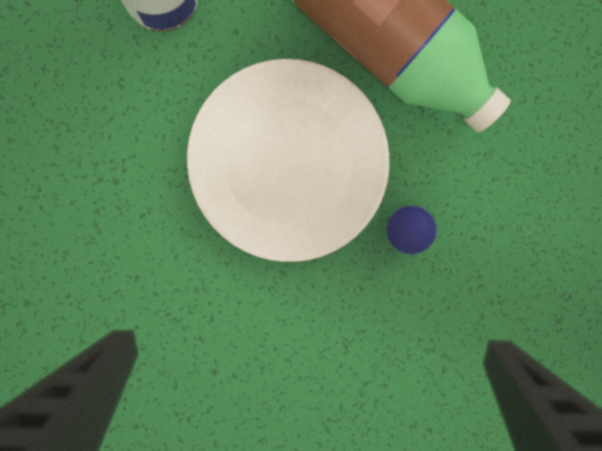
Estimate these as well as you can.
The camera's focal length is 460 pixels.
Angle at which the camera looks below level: 84°
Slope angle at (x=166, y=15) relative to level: 90°
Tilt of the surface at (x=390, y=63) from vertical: 28°
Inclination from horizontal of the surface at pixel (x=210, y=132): 23°
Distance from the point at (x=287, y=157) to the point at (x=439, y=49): 0.127m
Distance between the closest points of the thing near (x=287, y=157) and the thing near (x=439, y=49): 0.014m
